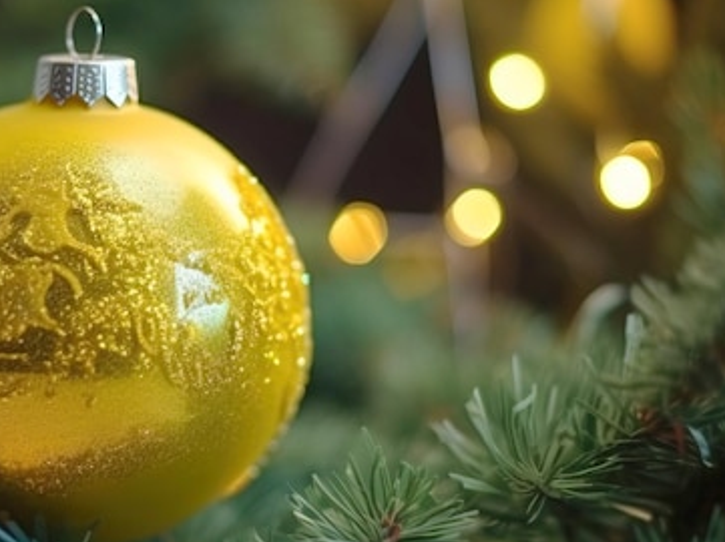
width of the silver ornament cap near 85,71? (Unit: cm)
~1.7 cm
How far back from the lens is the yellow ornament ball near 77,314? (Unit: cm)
~35.1 cm
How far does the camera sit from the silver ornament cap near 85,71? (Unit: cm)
~37.3 cm
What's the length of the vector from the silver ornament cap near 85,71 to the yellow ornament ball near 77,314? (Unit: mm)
~48 mm
